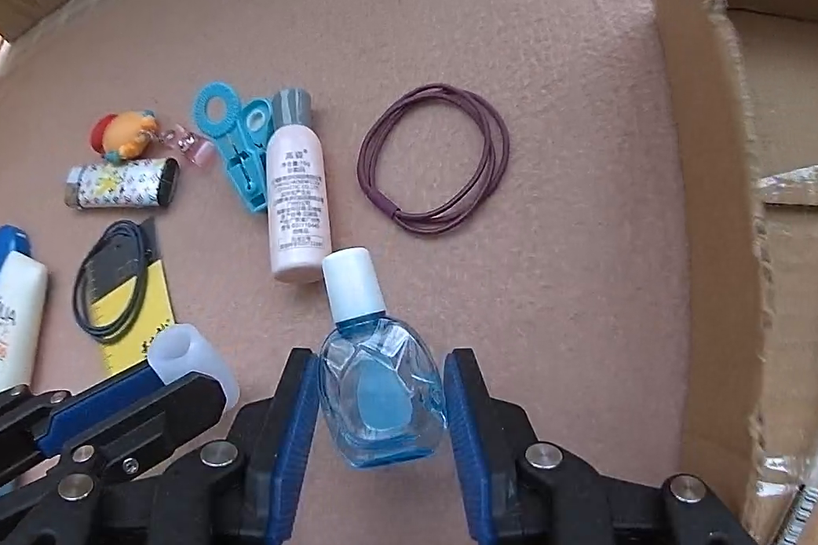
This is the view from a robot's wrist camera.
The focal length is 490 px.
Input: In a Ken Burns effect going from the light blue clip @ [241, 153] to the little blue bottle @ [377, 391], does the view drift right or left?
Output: right
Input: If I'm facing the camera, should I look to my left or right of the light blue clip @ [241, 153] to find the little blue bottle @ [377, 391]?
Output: left
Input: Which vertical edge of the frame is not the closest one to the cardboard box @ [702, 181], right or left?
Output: left
